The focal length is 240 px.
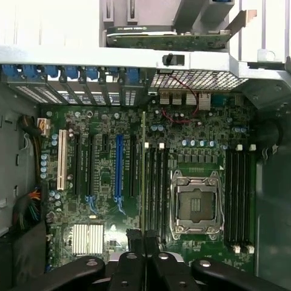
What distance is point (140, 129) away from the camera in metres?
0.357

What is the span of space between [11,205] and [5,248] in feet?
0.204

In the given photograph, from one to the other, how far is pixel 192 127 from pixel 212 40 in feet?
0.393

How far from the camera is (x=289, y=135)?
11.88 inches

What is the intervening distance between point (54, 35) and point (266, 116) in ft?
1.121

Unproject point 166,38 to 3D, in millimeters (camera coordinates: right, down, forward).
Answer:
(26, -136, 307)

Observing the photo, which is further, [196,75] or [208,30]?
[208,30]

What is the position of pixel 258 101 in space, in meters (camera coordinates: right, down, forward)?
(0.141, -0.055, 0.308)

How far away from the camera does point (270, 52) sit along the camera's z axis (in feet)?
0.777

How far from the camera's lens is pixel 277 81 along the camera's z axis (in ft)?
0.784

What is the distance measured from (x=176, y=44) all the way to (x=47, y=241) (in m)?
0.331

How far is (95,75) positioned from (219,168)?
9.08 inches

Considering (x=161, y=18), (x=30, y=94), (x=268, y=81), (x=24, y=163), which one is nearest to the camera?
(x=268, y=81)

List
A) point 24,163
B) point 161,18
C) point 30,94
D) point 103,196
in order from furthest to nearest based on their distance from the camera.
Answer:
1. point 161,18
2. point 103,196
3. point 24,163
4. point 30,94

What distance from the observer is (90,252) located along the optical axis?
33.5 cm

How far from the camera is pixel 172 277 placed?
83 mm

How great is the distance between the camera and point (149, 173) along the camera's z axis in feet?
1.160

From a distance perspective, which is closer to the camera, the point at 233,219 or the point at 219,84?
the point at 219,84

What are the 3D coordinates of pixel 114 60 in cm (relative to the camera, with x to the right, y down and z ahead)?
(-2.7, -7.4, 20.7)

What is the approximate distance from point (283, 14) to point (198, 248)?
15.83 inches

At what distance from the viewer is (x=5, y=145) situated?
25.6 centimetres

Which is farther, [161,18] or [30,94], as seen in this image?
[161,18]

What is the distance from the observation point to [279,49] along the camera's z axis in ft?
1.325
